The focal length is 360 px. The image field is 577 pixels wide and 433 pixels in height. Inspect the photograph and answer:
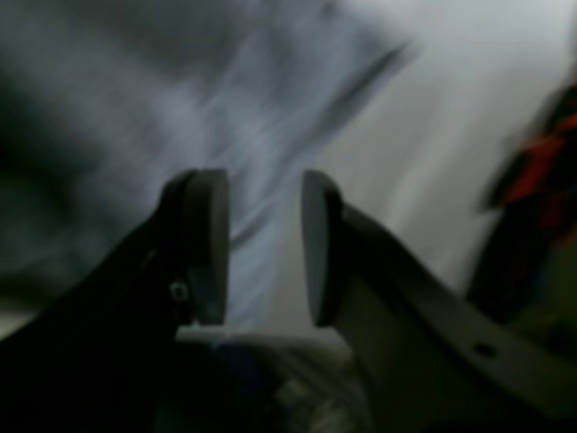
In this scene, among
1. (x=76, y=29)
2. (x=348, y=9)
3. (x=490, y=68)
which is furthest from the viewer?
(x=490, y=68)

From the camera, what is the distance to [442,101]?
0.364 meters

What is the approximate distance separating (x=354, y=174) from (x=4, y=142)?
23.0 cm

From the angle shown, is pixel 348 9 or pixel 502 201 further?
pixel 502 201

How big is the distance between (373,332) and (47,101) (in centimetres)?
13.8

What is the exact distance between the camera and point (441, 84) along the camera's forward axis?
351mm

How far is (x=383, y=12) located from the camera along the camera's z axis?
10.19 inches

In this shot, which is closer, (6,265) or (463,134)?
(6,265)

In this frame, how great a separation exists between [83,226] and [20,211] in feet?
0.080

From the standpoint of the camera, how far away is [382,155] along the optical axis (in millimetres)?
316

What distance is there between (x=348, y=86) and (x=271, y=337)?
0.635 ft

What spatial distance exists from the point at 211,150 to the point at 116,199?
5.4cm

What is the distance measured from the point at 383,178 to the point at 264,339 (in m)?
0.173

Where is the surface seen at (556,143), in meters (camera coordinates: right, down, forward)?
(0.403, -0.110, 0.572)

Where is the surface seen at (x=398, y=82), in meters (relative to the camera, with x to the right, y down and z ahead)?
(0.087, -0.108, 0.299)

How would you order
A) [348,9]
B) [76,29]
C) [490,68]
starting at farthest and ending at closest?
1. [490,68]
2. [348,9]
3. [76,29]

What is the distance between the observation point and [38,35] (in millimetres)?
123

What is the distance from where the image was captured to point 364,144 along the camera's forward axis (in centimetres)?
29.2

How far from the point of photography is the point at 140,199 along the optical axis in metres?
0.167

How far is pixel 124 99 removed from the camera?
0.149 m

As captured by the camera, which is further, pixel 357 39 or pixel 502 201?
pixel 502 201

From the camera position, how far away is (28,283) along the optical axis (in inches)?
5.65

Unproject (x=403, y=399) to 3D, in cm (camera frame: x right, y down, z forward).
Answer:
(2.2, 3.5, 7.0)
